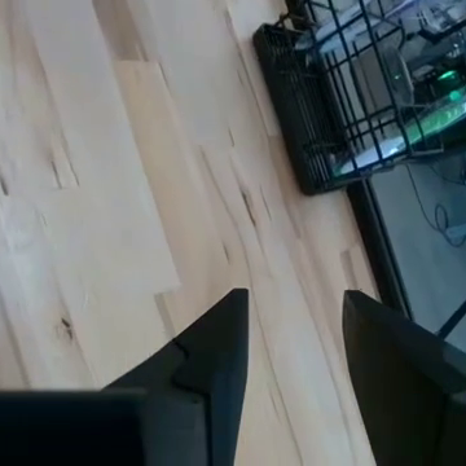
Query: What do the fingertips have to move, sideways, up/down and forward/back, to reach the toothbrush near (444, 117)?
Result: 0.141 m to the right; 0.025 m up; 0.256 m forward.
